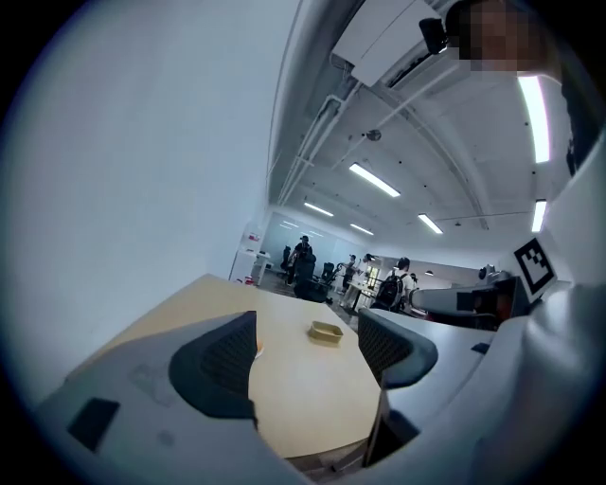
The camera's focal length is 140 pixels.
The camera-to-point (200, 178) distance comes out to 1.5 ft.
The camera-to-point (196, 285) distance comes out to 2.1 ft.
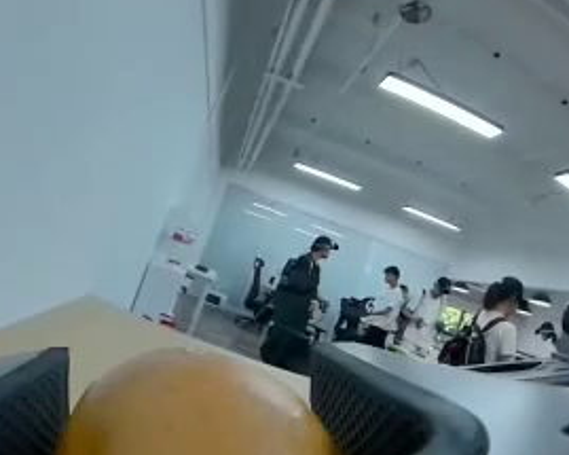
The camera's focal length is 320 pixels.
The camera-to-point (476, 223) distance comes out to 17.6 ft.
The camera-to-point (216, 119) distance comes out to 9.3 ft.
